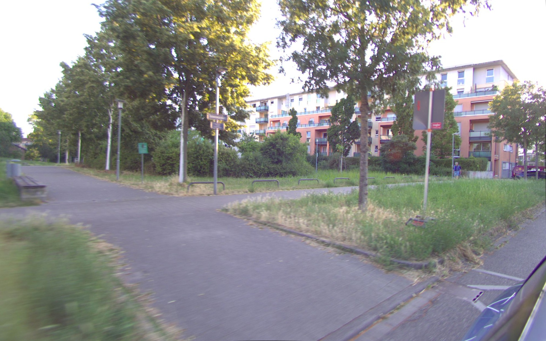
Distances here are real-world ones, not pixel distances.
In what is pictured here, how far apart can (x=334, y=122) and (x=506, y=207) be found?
134 feet

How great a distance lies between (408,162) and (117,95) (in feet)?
114

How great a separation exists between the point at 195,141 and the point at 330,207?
14.6 m

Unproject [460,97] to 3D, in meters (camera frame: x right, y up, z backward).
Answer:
(28.93, 10.13, -42.69)

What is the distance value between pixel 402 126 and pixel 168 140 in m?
32.5

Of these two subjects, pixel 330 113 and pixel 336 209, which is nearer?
pixel 336 209

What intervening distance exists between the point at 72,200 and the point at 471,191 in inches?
542

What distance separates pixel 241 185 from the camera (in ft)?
45.3

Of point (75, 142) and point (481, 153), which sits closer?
point (75, 142)

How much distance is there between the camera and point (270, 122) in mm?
66111

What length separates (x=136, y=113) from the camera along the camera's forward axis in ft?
42.4

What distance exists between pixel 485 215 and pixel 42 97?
112 feet

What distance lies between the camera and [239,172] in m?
20.1

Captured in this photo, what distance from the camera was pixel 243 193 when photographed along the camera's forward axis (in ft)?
35.9

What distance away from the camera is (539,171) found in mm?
28528

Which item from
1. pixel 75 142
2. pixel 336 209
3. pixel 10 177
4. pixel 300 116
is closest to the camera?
pixel 336 209

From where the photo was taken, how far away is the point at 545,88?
21512 millimetres

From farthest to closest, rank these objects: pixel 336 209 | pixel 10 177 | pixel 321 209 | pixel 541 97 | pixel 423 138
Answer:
1. pixel 423 138
2. pixel 541 97
3. pixel 10 177
4. pixel 321 209
5. pixel 336 209

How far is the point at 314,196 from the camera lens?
954 centimetres

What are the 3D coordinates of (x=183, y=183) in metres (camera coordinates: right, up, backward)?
(-3.68, -0.66, -12.16)

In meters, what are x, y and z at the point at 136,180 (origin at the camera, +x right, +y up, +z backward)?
(-7.07, -0.69, -15.05)

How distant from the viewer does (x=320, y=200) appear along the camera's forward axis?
9.08 m

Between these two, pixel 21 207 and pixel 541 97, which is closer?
pixel 21 207
